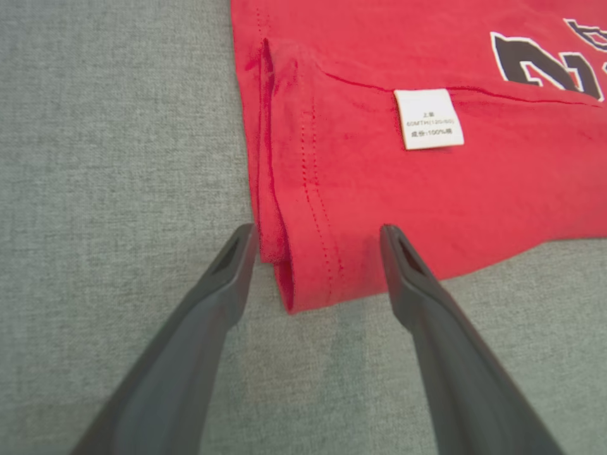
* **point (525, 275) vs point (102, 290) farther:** Point (525, 275)
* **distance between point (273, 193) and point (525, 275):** 13 cm
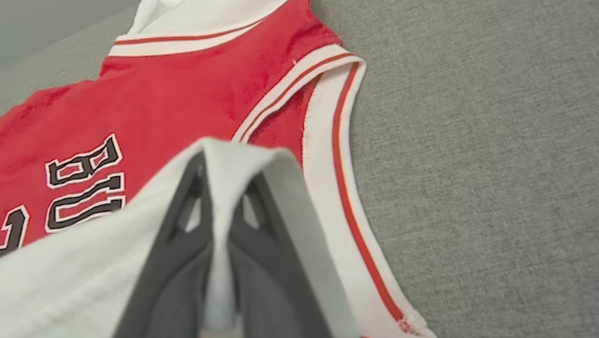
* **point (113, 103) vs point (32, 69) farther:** Point (32, 69)
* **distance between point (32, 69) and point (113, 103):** 19 cm
